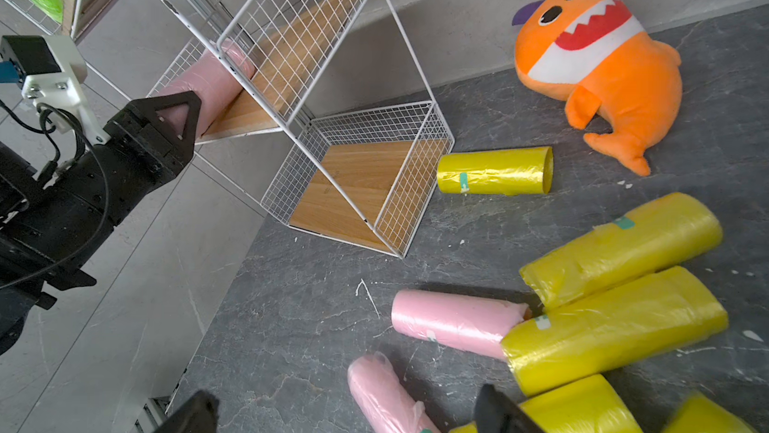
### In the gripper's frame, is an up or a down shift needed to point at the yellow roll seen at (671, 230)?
down

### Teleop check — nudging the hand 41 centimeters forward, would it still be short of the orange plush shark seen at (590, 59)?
No.

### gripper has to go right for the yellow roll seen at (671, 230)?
Yes.

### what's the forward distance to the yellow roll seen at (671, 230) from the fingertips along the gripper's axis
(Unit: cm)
15.9

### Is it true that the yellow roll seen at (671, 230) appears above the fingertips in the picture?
Yes.

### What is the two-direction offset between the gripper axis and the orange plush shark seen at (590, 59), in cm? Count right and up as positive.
[+25.3, +8.8]

